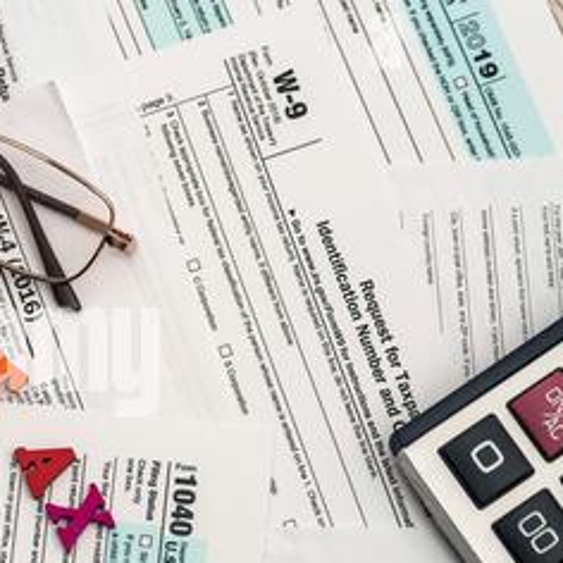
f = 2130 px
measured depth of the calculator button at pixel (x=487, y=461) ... 0.573 meters
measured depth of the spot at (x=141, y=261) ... 0.596 meters
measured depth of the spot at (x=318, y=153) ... 0.598 meters
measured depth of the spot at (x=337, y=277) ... 0.595 meters
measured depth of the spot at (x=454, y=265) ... 0.595 meters
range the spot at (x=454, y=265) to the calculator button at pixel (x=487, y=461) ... 0.058 meters
